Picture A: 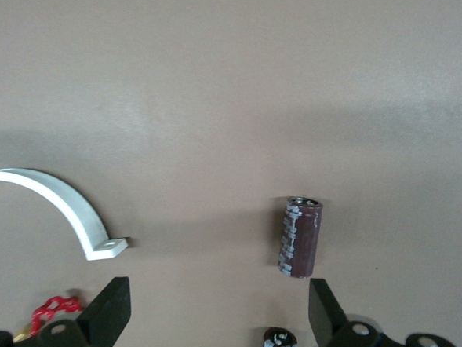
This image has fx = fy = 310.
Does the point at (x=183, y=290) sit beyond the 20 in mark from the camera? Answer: nope
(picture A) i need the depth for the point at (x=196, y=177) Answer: 10.4 in
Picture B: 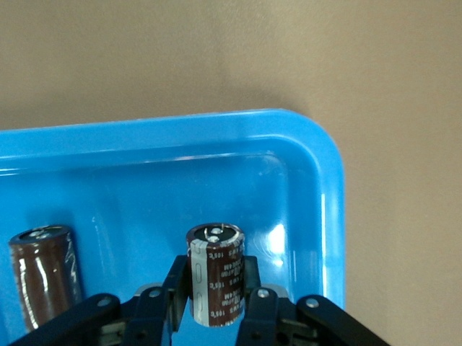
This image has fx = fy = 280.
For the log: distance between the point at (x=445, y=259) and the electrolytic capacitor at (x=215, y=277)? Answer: 6.0 in
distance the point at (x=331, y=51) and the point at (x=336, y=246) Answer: 4.3 in
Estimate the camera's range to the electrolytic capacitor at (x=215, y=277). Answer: 5.4 in
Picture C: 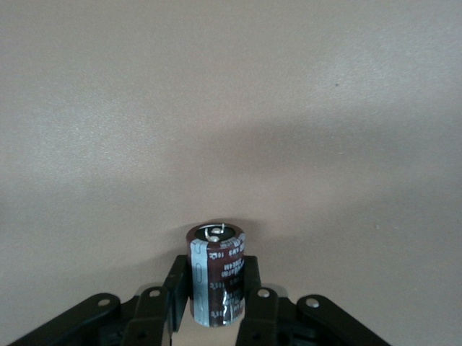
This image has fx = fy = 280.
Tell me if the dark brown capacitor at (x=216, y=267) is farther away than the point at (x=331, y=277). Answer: nope
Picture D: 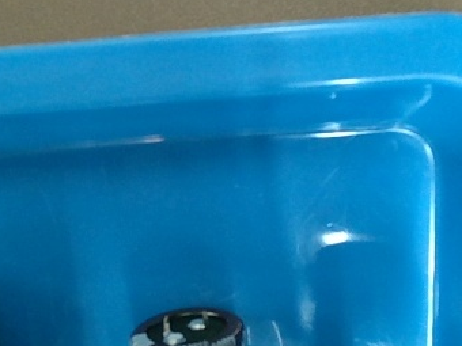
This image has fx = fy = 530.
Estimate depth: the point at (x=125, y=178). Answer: 5.8 in
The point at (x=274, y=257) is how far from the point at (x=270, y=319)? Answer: 0.8 in
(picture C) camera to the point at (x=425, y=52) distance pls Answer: 6.3 in
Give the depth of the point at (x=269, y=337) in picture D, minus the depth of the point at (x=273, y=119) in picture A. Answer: -3.9 in
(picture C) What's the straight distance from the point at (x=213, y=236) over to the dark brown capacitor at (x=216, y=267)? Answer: 0.6 in
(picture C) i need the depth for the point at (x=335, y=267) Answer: 6.9 in
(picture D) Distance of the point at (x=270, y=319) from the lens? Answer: 6.0 in
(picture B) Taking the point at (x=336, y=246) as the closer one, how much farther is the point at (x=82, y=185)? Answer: 1.0 in
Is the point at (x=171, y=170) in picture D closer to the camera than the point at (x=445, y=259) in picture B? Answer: yep
